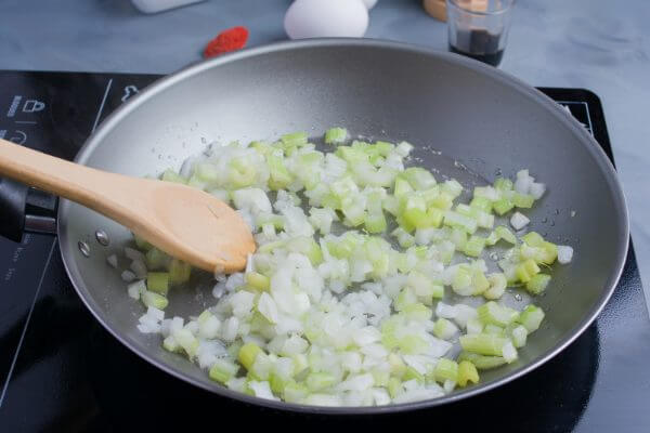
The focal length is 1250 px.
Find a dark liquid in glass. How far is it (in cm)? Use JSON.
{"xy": [479, 46], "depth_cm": 77.7}
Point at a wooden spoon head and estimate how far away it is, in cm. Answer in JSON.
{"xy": [196, 228], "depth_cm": 64.5}
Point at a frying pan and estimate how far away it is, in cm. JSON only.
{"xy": [366, 104], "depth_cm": 73.8}
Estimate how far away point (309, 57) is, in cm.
72.5
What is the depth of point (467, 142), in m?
0.72
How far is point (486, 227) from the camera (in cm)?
68.5
